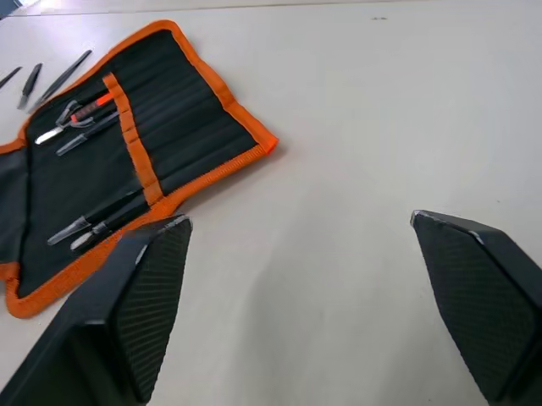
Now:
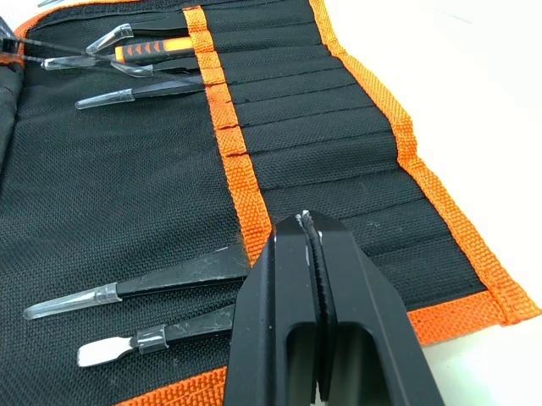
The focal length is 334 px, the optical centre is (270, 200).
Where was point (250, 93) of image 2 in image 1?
[142, 108]
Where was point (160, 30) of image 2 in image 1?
[93, 96]
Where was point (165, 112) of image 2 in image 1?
[102, 137]
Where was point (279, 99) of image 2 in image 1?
[159, 103]
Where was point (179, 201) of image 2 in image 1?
[111, 173]
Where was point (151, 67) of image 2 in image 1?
[92, 118]
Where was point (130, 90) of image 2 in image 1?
[83, 134]
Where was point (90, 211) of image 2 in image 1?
[71, 196]
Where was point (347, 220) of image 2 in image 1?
[191, 147]
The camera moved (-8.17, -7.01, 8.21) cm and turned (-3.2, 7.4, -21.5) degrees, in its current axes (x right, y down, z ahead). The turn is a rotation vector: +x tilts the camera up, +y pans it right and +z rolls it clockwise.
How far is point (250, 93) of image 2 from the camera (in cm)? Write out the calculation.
In image 1: (142, 108)
Lens distortion: small
Without the rotation = (142, 108) rotated by (3.2, -7.4, 21.5) degrees = (138, 30)
Disparity in x = 138 − 250 = -112 px
Pixels from centre = 138 − 270 = -132 px
Depth = (focal length × move right − pixels from centre × move ahead) ÷ disparity = (334 × (-8.17) − (-132) × 8.21) ÷ (-112) = (-2728.78 − (-1083.72)) ÷ (-112) = -1645.06 ÷ (-112) = 14.7 cm
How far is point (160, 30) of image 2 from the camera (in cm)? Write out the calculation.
In image 1: (93, 96)
Lens distortion: small
Without the rotation = (93, 96) rotated by (3.2, -7.4, 21.5) degrees = (90, -6)
Disparity in x = 90 − 160 = -70 px
Pixels from centre = 90 − 270 = -180 px
Depth = (focal length × move right − pixels from centre × move ahead) ÷ disparity = (334 × (-8.17) − (-180) × 8.21) ÷ (-70) = (-2728.78 − (-1477.8)) ÷ (-70) = -1250.98 ÷ (-70) = 17.9 cm
